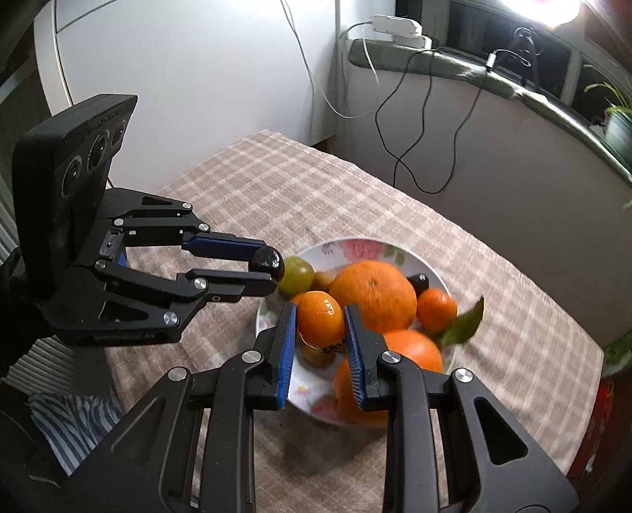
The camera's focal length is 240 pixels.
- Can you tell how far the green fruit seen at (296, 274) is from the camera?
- Roughly 7.9 inches from the viewpoint.
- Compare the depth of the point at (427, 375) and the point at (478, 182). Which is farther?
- The point at (478, 182) is further away.
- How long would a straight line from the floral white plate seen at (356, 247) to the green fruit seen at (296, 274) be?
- About 3.0 inches, straight-line.
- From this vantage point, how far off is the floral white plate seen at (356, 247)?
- The floral white plate seen at (356, 247) sits about 9.6 inches away.
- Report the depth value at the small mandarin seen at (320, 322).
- Estimated at 4.2 inches.
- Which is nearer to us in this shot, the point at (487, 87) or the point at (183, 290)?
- Should be the point at (183, 290).
